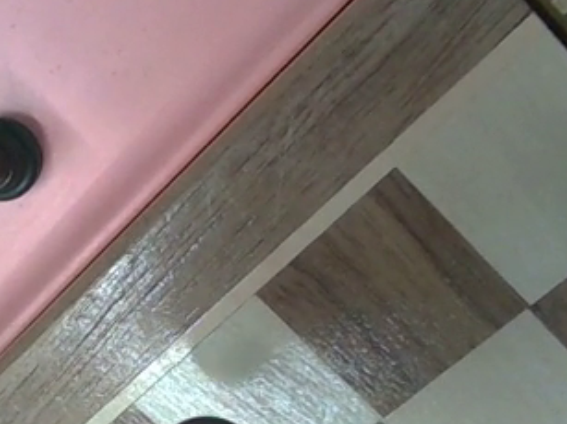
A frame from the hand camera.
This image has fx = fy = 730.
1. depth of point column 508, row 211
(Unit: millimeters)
Depth: 112 mm.
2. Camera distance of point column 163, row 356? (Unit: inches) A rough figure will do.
I'd estimate 5 in.
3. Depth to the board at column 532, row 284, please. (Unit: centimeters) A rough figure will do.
Depth: 12 cm.
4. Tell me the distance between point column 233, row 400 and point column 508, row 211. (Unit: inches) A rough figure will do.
~2 in
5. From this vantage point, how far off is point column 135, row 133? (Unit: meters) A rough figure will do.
Maybe 0.13 m.
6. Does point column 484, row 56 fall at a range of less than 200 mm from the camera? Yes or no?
yes
